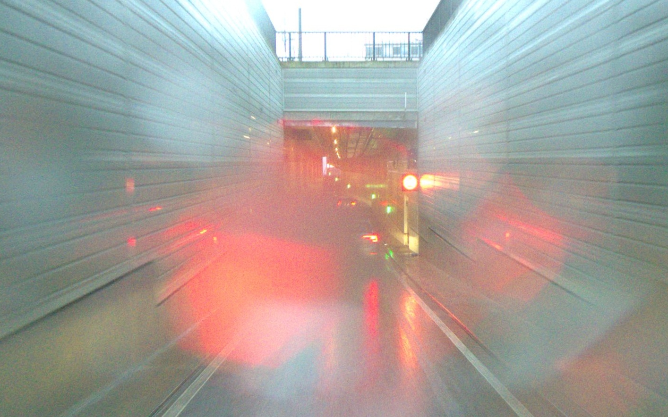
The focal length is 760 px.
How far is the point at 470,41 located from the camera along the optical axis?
1628 centimetres

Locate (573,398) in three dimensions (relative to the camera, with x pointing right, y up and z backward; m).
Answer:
(2.19, -1.66, -6.89)

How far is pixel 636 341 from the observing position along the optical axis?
23.8 feet

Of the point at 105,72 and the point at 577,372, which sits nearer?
the point at 105,72

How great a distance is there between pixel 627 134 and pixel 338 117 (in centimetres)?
2047

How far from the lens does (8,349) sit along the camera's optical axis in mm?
4771

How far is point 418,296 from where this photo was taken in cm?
1568

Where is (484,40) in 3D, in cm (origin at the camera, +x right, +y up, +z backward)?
(289, 306, -1454)

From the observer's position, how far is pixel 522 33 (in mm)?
11607

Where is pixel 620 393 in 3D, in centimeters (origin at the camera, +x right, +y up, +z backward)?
(258, -159, -676)

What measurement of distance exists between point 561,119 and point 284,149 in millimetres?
17960

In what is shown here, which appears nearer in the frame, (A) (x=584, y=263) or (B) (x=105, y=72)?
(B) (x=105, y=72)

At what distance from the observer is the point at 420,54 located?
27.4 meters

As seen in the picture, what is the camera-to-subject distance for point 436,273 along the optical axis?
2041 cm

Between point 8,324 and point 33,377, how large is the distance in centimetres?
53

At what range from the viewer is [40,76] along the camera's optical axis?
17.4ft

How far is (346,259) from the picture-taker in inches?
834

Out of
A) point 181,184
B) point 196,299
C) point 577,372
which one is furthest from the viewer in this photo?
point 196,299

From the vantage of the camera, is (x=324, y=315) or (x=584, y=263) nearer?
(x=584, y=263)

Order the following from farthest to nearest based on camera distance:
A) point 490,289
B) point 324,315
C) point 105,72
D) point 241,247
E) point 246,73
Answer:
1. point 324,315
2. point 246,73
3. point 241,247
4. point 490,289
5. point 105,72

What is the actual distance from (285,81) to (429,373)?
20.8 meters

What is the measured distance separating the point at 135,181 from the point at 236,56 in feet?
24.7

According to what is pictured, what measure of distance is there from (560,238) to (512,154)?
2.96 m
